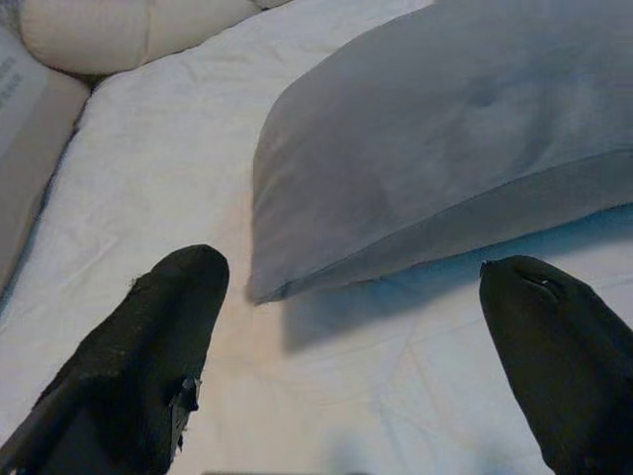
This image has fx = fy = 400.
- i need the depth for point (103, 392)
- around 2.3 in
- Give me the difference in range between point (434, 87) and point (586, 386), the first being farther.
- around 6.5 in
- Give an estimate of the distance between point (307, 194) and point (586, 386).
- around 7.5 in
- Point (166, 450) and point (359, 440): which of them is farther from the lens?
- point (359, 440)
- If you measured from the camera, would point (450, 344) or point (307, 194) be closer?
- point (307, 194)
- Based on this photo, what's the distance between point (103, 392) and point (359, 440)?
- around 9.0 in
